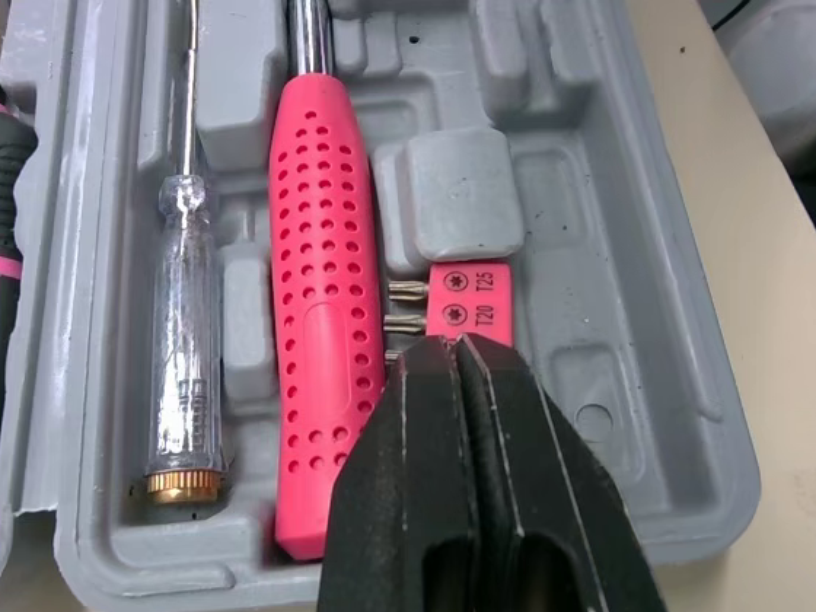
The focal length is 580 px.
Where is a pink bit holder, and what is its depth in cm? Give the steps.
Position in the image: (465, 299)
Edge pixels: (427, 303), (512, 303)
Size in pixels = 512 - 427 = 85 px
Actual size ≈ 1.7 cm
Distance = focal length * actual size / size in pixels = 580 * 1.7 / 85 = 11.6 cm
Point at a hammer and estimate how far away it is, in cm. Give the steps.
Position in the image: (325, 293)
Edge pixels: (273, 281), (381, 279)
Size in pixels = sqrt((381 - 273)^2 + (281 - 279)^2) = 108 px
Actual size ≈ 2.2 cm
Distance = focal length * actual size / size in pixels = 580 * 2.2 / 108 = 11.8 cm
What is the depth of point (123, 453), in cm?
10.4
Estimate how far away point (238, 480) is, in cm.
11.5
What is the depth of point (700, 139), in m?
0.153
